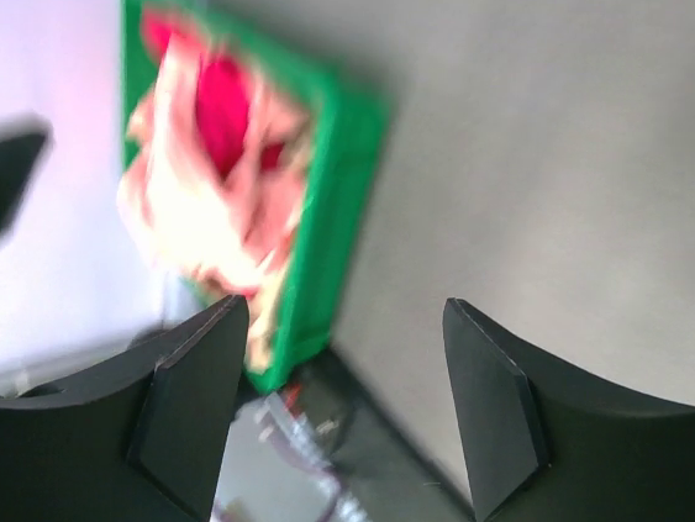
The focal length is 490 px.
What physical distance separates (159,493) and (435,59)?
257mm

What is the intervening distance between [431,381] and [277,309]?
11.8cm

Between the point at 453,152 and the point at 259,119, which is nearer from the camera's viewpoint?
the point at 453,152

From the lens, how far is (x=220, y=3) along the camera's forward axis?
0.449 metres

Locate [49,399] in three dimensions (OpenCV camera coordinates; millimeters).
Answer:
(-41, 19, 67)

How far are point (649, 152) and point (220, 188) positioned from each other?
0.239 m

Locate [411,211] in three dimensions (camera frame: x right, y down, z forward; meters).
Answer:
(0.041, -0.032, 0.310)

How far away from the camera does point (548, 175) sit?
9.23 inches

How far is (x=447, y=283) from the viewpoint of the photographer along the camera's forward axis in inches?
11.76

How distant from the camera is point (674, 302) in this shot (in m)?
0.202

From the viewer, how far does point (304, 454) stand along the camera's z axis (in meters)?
0.481

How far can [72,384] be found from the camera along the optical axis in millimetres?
79

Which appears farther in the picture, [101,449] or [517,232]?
[517,232]

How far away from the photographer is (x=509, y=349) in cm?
9.9

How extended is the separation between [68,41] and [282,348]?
0.387 meters

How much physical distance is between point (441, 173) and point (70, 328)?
2.015 feet

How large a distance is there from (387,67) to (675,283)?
201 millimetres

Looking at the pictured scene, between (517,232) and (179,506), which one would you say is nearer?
(179,506)

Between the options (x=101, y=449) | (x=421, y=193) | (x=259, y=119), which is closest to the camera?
(x=101, y=449)

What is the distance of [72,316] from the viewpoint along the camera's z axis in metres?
0.671

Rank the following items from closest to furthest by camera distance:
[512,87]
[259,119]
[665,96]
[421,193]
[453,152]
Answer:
1. [665,96]
2. [512,87]
3. [453,152]
4. [421,193]
5. [259,119]

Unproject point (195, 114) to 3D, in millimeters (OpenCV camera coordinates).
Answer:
(-105, -102, 333)

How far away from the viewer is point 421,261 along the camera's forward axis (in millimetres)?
312
